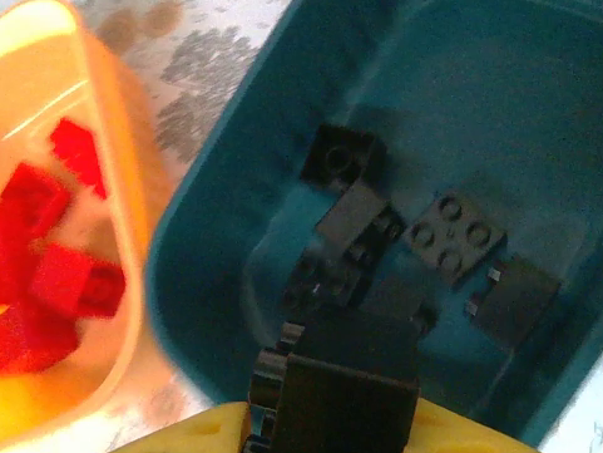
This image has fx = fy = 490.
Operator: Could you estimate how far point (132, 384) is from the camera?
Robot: approximately 220 mm
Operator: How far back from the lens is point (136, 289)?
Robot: approximately 209 mm
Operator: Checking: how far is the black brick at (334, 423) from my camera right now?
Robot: approximately 64 mm
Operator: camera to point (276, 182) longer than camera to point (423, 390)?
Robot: yes
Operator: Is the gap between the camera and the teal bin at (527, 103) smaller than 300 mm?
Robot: yes
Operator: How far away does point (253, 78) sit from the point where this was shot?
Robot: approximately 210 mm
